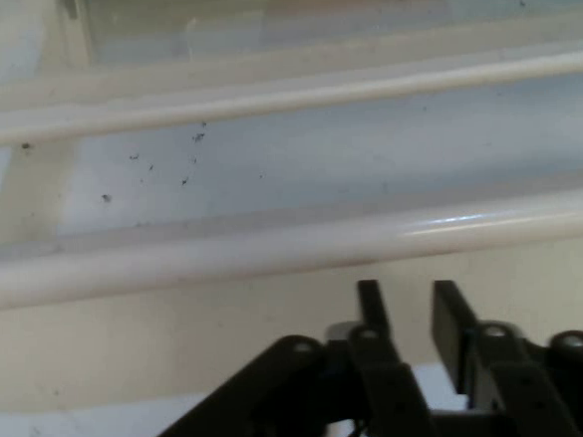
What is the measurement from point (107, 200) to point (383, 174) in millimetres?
143

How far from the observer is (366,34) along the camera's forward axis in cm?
35.5

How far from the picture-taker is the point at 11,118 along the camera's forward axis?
0.155m

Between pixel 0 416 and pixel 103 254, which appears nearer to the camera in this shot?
pixel 103 254

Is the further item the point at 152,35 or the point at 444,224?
the point at 152,35

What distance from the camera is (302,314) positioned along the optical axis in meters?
0.274

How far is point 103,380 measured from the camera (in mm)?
267

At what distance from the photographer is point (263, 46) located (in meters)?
0.357

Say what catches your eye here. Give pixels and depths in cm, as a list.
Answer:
- cream handle [279,252]: 17.5 cm

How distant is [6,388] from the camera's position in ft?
0.883

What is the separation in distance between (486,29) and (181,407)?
7.47 inches

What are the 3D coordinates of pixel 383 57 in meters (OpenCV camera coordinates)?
(0.024, -0.043, 0.159)

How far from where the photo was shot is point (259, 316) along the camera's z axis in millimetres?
275

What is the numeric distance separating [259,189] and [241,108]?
0.157 meters

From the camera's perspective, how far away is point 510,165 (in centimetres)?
30.1

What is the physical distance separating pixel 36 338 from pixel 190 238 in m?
0.142

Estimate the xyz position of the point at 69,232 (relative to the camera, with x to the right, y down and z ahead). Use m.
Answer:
(-0.111, 0.007, 0.306)

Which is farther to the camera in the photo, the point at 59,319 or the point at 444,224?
the point at 59,319
